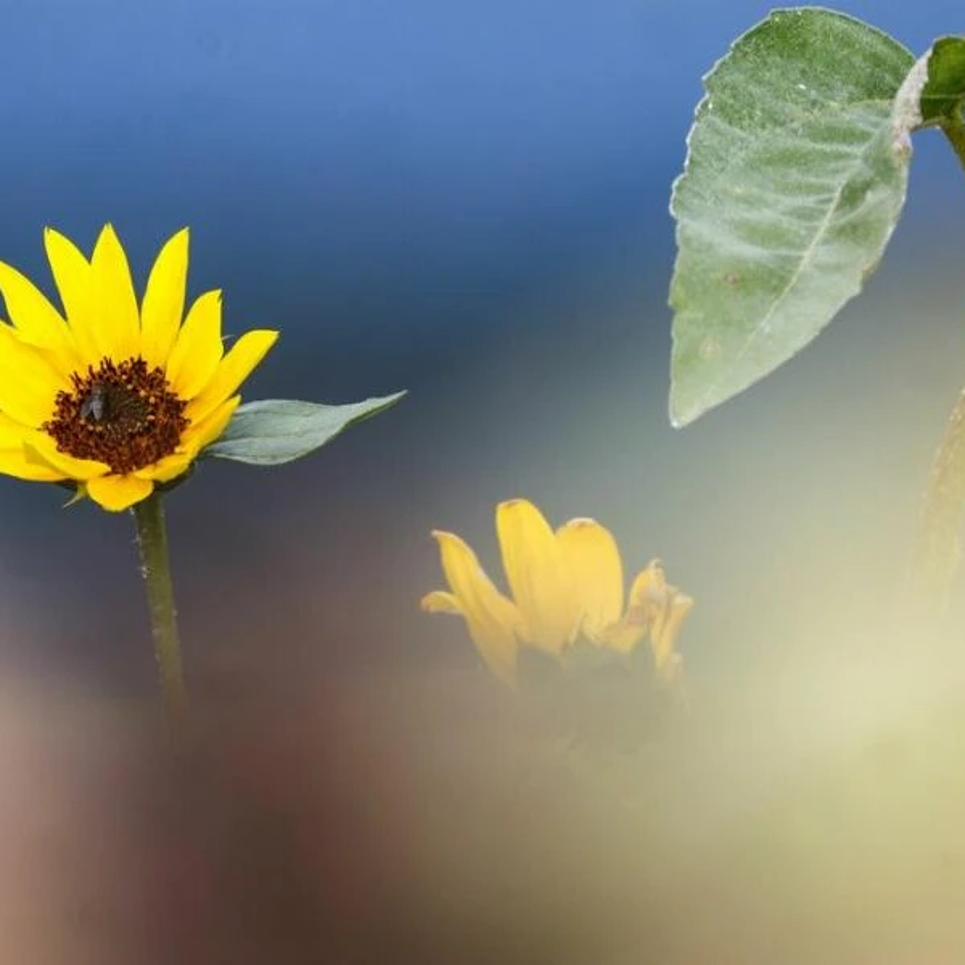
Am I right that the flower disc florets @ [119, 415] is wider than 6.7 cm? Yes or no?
No
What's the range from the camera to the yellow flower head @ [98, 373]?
That's 49.5 cm.
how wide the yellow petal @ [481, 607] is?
About 0.9 cm.
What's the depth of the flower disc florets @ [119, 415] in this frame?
I'd say 48.4 cm.
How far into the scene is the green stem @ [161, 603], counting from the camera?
Depth: 48.3 cm.
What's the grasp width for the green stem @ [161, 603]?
About 0.5 cm, judging by the image.
